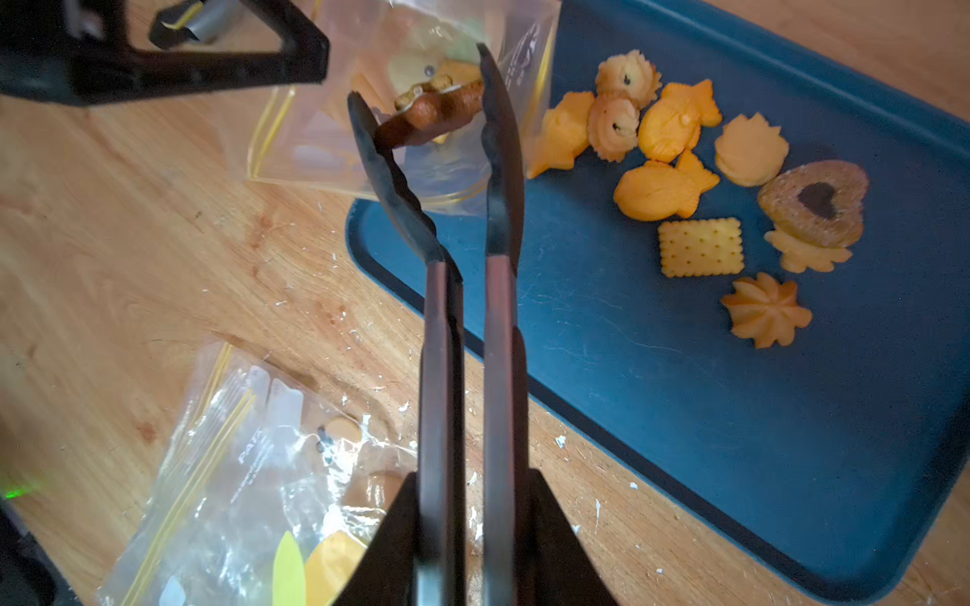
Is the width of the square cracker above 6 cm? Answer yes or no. No.
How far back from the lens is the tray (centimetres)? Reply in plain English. Estimated at 20.3 cm.
